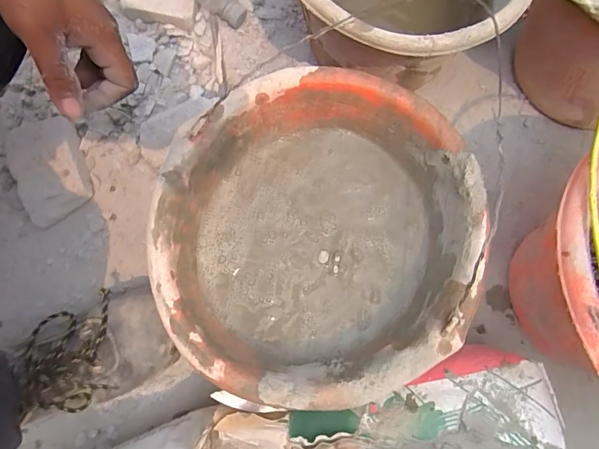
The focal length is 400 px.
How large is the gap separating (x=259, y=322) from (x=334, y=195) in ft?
0.48

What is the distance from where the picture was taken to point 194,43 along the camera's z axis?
1.947 feet

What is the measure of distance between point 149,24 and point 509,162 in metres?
0.56

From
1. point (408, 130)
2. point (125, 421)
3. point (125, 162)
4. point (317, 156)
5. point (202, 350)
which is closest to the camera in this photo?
point (202, 350)

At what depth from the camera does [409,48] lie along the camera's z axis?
0.38 metres

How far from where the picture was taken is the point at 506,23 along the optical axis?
0.38 meters

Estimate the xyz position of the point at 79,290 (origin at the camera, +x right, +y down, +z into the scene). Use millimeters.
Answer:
(-280, 83, 514)

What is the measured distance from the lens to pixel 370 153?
0.42m

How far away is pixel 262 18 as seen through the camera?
0.62m

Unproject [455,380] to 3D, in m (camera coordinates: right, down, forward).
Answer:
(0.154, 0.154, 0.399)

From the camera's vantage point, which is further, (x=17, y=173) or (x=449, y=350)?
(x=17, y=173)

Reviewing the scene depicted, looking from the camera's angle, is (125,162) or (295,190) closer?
(295,190)

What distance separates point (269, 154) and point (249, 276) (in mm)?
128

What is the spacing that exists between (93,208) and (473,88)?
562 millimetres

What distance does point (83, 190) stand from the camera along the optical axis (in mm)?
528

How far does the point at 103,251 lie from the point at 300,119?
12.57 inches

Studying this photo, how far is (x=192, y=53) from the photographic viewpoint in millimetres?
590

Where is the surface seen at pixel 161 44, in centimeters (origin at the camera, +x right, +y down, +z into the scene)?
(-20.1, -26.2, 58.9)

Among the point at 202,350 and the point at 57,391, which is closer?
the point at 202,350

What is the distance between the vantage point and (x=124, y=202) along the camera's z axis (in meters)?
0.55

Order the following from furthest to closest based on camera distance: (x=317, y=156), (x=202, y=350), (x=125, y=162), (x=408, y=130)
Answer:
(x=125, y=162), (x=317, y=156), (x=408, y=130), (x=202, y=350)

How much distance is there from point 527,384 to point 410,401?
4.55 inches

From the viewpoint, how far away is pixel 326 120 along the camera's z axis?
411mm
